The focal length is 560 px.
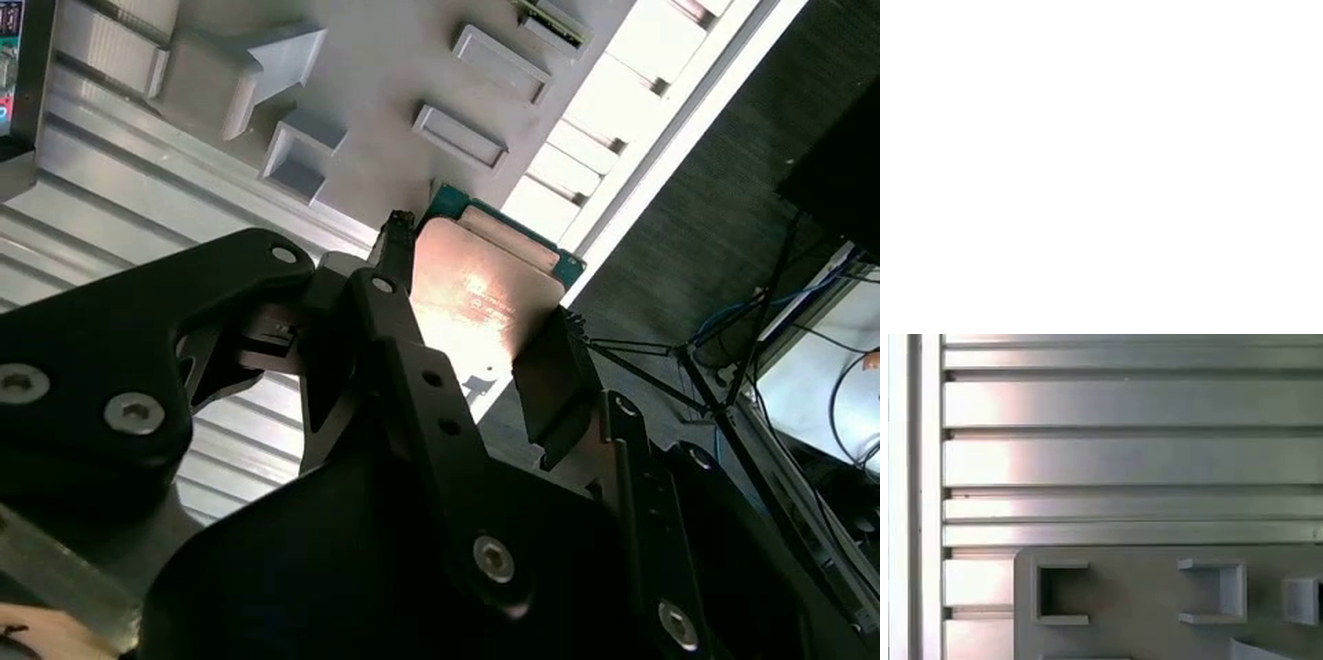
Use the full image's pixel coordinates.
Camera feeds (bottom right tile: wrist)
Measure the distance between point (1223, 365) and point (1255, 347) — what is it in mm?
26

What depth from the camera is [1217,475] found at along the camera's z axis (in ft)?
1.268

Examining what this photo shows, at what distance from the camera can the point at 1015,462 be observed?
37.9 centimetres

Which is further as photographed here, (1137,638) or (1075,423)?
(1075,423)

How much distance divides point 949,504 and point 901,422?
0.063 m

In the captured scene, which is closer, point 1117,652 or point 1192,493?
point 1117,652

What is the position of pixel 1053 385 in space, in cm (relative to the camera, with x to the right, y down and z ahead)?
(-3.5, -7.4, 38.8)

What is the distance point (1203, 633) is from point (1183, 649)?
0.054 feet

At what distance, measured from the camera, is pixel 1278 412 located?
1.298 ft

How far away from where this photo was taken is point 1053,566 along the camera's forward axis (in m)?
0.329

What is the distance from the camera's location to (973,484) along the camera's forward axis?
37.5cm

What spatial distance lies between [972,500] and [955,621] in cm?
8.2

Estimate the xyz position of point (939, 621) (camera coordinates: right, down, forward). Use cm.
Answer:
(-11.0, 8.2, 35.8)

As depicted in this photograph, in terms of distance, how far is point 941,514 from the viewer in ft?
1.213

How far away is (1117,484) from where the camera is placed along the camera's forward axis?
0.381m

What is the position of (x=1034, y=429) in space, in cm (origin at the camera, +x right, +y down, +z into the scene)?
(-4.8, -4.5, 38.4)

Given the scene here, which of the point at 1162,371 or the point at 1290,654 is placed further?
the point at 1162,371

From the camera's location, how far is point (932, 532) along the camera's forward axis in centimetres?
36.7

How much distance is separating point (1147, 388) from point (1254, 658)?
190 millimetres

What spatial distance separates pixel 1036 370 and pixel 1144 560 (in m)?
0.148

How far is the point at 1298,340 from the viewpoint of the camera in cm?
40.4
